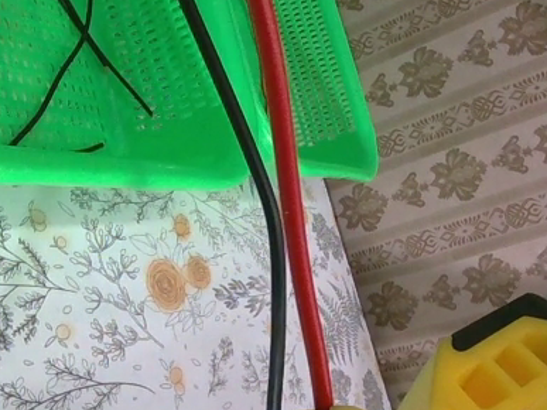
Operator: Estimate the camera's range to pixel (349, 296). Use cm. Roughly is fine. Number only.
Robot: 68
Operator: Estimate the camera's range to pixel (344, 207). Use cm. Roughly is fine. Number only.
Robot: 77
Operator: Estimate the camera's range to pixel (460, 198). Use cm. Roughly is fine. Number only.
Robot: 69
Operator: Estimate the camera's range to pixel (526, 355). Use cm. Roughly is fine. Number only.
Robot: 13
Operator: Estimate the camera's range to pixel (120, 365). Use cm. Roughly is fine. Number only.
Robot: 35
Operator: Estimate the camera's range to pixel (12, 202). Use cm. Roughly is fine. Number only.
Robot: 32
